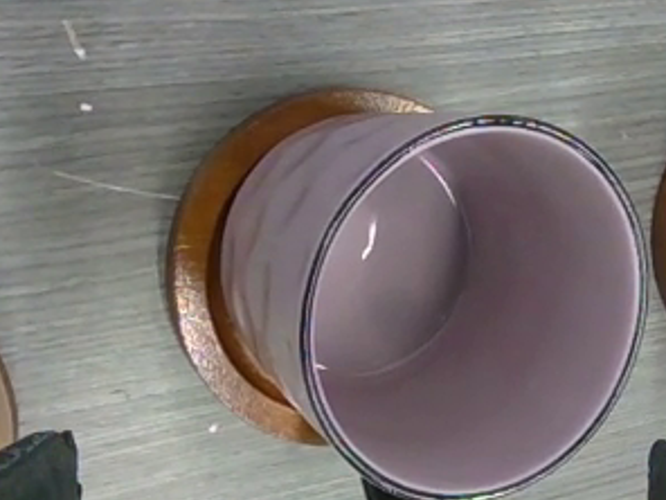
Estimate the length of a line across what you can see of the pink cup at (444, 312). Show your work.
Physical size ≈ 8.9 cm
Edges: (302, 411), (621, 191)
Apparent size = √((621 - 302)² + (411 - 191)²) = 388 px
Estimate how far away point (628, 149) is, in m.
0.335
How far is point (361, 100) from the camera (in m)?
0.288
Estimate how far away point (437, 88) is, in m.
0.303
